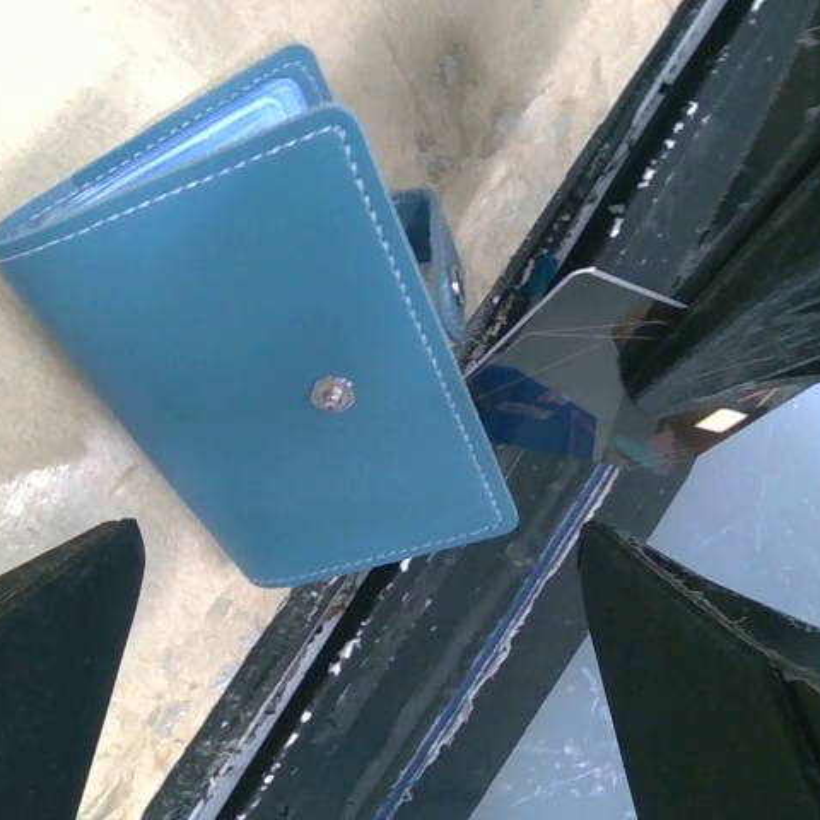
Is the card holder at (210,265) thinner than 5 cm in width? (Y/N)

N.

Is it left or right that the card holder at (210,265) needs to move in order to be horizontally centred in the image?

Right.

